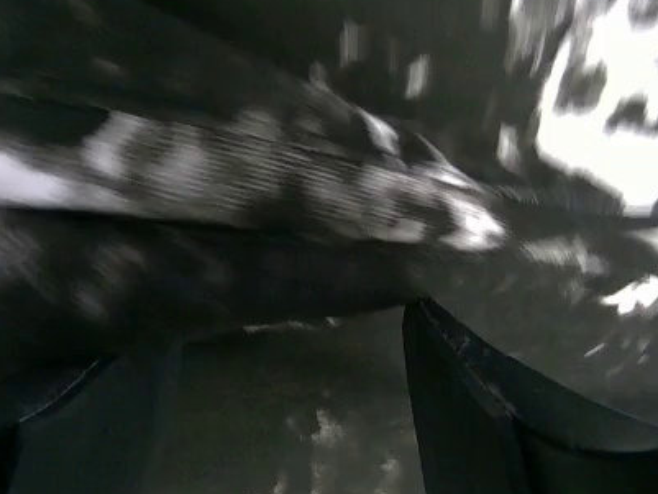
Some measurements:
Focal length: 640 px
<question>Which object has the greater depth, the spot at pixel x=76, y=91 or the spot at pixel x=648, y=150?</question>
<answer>the spot at pixel x=648, y=150</answer>
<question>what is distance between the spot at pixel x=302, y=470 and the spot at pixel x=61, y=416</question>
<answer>0.105 m</answer>
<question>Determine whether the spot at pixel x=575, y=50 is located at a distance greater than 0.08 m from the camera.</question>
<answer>yes</answer>
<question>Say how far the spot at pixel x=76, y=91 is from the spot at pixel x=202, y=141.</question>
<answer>0.024 m</answer>
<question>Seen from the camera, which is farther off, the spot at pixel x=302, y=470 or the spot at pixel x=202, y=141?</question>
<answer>the spot at pixel x=302, y=470</answer>
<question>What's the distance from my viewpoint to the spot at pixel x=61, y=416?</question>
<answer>0.084 m</answer>
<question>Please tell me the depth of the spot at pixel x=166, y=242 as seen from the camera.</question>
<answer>0.131 m</answer>
